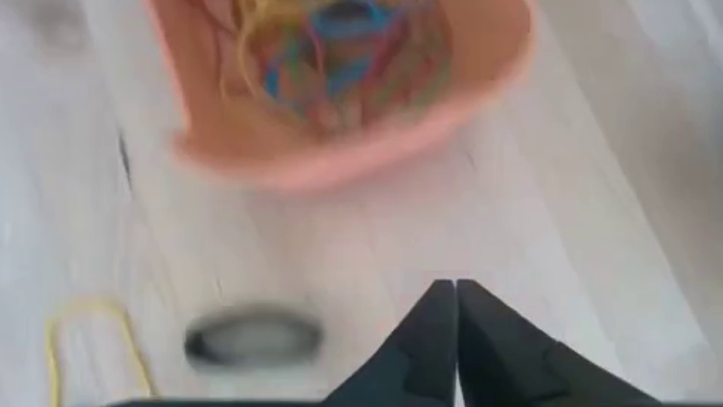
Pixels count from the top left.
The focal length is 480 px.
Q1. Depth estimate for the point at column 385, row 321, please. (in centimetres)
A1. approximately 23.0 cm

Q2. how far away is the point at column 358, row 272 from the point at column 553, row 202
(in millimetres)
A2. approximately 106 mm

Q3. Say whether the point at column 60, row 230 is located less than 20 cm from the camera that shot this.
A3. no

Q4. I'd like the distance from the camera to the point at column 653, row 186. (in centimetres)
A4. approximately 24.5 cm

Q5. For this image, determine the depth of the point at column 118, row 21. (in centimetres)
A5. approximately 26.5 cm

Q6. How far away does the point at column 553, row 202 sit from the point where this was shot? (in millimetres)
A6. approximately 243 mm

